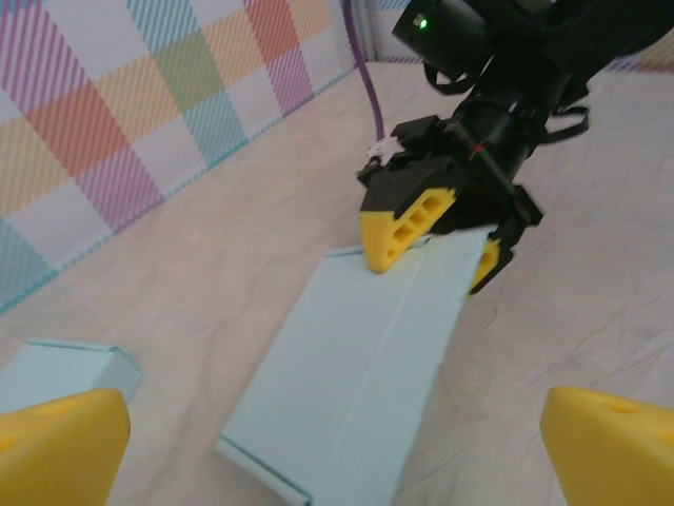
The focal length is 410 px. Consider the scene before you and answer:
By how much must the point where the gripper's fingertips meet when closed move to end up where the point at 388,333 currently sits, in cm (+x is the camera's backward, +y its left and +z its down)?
(-12.0, -2.9, 0.6)

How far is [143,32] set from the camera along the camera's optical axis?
0.537m

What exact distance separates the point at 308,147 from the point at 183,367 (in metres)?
0.365

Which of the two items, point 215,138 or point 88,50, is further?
point 215,138

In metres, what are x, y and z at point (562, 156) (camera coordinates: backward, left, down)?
(-0.442, -0.250, -0.105)

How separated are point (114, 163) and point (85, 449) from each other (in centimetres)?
56.2

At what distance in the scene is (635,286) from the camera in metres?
0.307

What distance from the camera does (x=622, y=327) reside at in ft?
0.937

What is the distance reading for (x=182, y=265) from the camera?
1.525ft

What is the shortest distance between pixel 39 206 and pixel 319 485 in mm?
510

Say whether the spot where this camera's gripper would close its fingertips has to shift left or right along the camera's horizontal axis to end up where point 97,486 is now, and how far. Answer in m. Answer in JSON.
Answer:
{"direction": "left", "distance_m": 0.048}

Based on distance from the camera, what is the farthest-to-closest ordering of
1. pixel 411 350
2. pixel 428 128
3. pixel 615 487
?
pixel 428 128, pixel 411 350, pixel 615 487

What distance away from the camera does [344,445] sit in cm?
18.4

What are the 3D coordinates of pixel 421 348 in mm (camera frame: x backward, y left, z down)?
(-192, -42, 44)

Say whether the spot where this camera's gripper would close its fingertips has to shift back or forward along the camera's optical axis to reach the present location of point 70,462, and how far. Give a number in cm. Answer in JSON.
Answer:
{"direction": "back", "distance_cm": 1.8}

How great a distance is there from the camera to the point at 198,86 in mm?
615

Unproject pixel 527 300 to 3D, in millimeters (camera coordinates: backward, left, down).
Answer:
(-321, -153, 36)

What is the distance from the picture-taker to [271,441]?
21.5 centimetres

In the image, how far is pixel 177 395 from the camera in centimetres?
33.5

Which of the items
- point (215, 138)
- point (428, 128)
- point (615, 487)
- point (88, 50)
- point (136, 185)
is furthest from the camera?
point (215, 138)

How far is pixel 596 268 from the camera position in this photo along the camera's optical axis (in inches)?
12.85

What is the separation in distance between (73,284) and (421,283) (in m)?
0.445

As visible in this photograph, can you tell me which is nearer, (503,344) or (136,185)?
(503,344)

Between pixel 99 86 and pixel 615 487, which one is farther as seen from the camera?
pixel 99 86

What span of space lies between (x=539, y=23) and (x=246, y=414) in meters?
0.290

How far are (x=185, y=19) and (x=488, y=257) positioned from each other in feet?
1.786

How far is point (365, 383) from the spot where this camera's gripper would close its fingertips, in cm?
11.1
